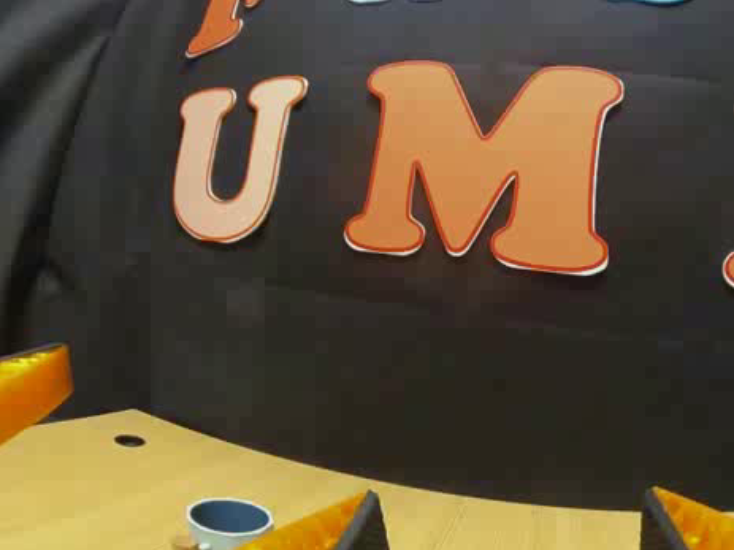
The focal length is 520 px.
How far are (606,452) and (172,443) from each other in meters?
0.71

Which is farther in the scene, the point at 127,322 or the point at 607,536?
the point at 127,322

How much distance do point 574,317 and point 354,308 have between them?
0.30 meters

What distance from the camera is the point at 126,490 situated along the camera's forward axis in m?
0.59

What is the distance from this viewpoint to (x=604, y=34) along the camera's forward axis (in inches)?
21.84

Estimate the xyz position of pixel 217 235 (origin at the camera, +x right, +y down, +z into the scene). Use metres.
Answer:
(-0.256, -0.074, 0.836)

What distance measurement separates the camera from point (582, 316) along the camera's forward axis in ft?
1.87

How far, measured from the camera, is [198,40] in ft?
2.96

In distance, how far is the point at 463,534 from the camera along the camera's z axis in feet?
1.75

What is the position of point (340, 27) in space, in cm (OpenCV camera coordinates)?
(-7.0, -45.0, 74.1)

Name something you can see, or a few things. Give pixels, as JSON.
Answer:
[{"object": "cup", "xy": [227, 525]}]

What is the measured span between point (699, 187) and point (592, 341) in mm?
255

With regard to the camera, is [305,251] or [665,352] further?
[305,251]

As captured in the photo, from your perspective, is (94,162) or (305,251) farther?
(94,162)

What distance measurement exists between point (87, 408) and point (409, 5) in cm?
107.7

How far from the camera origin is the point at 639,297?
0.54 meters

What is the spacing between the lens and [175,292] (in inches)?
34.76

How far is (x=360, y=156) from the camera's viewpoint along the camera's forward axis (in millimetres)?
707
